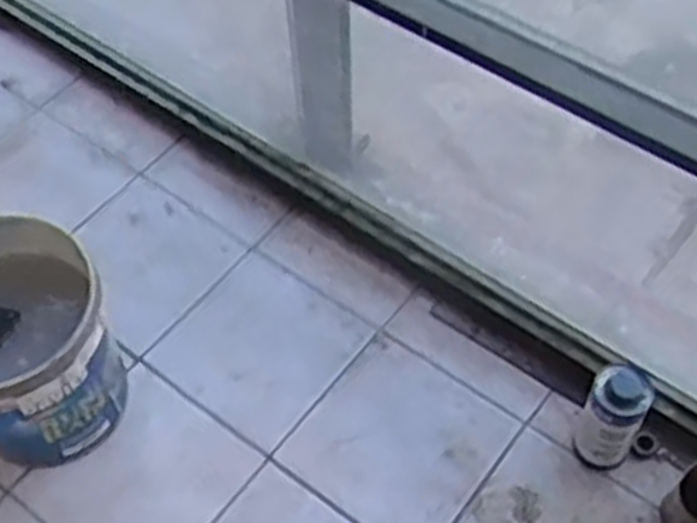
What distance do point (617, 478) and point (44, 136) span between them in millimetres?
1349

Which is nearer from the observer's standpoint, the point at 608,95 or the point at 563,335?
the point at 608,95

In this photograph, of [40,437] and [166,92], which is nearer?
[40,437]

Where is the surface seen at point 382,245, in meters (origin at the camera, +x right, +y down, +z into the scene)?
(0.064, -0.031, 1.834)

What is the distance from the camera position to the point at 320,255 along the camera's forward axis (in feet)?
6.195

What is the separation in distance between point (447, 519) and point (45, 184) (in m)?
1.101

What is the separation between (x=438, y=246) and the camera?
1758 millimetres

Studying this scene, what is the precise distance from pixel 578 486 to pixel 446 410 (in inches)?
9.81

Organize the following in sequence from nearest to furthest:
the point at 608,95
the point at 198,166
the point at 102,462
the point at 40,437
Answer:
the point at 608,95 → the point at 40,437 → the point at 102,462 → the point at 198,166

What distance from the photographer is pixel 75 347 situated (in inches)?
55.93

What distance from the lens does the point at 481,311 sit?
1721 mm

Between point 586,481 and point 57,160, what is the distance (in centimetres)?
125.3

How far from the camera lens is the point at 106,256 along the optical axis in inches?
73.30

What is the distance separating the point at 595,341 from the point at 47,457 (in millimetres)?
905

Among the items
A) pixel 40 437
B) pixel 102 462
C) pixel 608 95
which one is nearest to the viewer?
pixel 608 95

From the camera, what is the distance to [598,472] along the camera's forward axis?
155.7cm

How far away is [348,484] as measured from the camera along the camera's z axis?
1.609 m

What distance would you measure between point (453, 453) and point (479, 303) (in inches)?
10.76

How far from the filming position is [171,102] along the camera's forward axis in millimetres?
2047

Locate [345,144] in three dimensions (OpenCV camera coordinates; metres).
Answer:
(-0.005, -0.216, 1.795)

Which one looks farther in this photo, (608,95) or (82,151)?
(82,151)

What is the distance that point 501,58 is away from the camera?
1.293 m

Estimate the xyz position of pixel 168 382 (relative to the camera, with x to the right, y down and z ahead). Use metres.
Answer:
(-0.320, 0.216, 1.729)
